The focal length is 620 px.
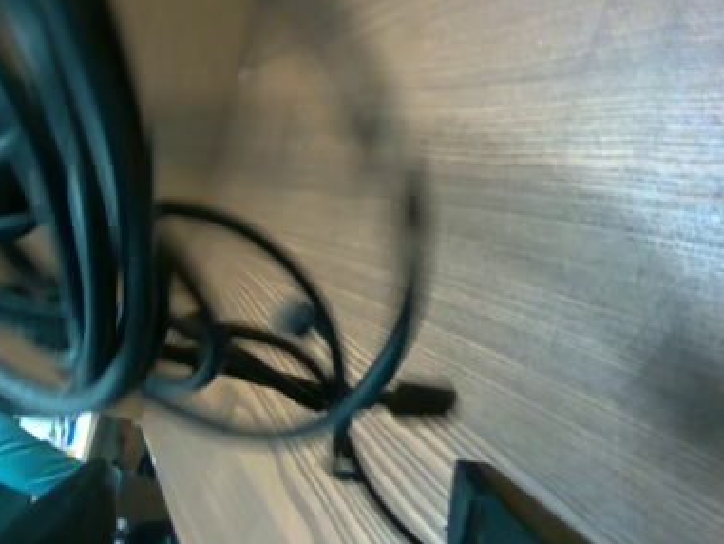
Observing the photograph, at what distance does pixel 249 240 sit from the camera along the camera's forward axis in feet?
2.061

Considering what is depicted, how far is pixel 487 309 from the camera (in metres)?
0.309

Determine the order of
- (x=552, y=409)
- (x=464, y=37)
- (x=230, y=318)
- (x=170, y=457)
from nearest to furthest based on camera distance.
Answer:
(x=552, y=409)
(x=464, y=37)
(x=230, y=318)
(x=170, y=457)

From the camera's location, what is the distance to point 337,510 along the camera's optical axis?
382 millimetres

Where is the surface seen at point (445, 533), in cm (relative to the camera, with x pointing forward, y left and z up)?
(30.0, -3.9, -12.4)

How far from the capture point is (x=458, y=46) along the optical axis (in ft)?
1.242

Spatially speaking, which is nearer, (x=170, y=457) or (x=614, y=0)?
(x=614, y=0)

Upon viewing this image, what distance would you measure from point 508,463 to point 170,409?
567 millimetres

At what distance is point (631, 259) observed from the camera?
9.77 inches

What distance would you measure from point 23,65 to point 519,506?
0.105 m

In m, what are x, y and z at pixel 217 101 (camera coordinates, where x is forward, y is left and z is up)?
(0.812, 0.196, 0.230)

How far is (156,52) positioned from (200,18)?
2.87 inches

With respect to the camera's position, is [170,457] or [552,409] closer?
[552,409]

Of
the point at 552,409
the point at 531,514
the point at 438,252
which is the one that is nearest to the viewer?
the point at 531,514

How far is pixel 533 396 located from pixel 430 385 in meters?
0.070

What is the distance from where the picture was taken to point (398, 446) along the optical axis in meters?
0.344

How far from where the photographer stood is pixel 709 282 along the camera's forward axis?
221mm

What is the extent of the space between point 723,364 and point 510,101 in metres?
0.169

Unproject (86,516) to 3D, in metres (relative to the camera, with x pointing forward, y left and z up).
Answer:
(0.077, 0.036, -0.032)

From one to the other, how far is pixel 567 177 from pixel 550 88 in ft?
0.167

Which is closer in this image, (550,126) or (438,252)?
(550,126)

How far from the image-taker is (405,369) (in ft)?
1.161

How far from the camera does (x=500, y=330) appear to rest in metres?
0.298
